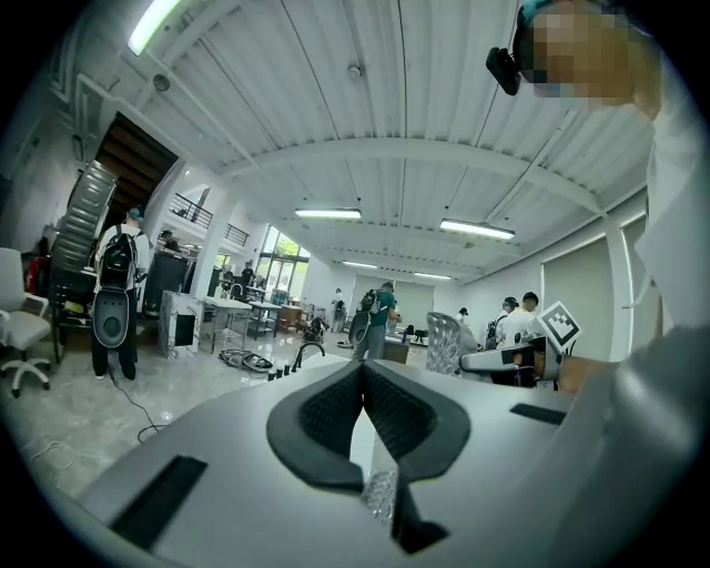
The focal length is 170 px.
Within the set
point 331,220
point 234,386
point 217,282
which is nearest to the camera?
point 234,386

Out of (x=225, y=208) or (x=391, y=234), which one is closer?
(x=225, y=208)

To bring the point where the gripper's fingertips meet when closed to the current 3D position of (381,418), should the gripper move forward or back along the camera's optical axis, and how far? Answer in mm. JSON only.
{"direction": "back", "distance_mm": 26}

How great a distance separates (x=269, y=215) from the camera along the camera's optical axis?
330.2 centimetres

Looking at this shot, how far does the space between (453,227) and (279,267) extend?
455.4 cm

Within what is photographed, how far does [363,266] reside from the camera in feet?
16.359

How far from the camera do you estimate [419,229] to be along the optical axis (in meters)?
3.236

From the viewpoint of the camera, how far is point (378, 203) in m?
2.695

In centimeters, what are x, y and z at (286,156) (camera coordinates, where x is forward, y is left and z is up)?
(167.8, 89.4, 154.1)

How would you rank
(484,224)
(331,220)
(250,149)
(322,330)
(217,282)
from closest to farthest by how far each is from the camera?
(250,149)
(484,224)
(217,282)
(331,220)
(322,330)

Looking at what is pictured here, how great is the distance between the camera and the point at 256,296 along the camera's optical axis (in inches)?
161.30

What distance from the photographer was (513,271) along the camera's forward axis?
137.20 inches

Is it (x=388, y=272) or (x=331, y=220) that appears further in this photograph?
(x=388, y=272)

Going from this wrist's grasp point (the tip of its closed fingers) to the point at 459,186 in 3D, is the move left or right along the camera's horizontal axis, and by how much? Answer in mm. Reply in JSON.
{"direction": "right", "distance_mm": 1354}

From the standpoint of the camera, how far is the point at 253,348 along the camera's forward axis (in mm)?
2611

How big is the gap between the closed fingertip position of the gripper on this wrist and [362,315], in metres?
2.205

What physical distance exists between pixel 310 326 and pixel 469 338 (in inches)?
171.87

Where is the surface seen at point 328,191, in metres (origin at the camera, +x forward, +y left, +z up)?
(2.575, 0.511, 1.521)

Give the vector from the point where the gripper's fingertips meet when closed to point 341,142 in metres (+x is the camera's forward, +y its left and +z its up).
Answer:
(1.429, 0.212, 1.611)

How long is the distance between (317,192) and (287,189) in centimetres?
56.1

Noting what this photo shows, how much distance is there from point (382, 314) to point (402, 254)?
296.1cm

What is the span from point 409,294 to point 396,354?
3.027m

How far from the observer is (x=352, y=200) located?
2.727m

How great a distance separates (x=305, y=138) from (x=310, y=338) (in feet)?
13.240

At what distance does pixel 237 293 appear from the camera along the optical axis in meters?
2.705

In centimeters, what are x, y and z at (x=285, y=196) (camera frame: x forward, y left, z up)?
(285.5, 141.6, 163.7)

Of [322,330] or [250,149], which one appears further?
[322,330]
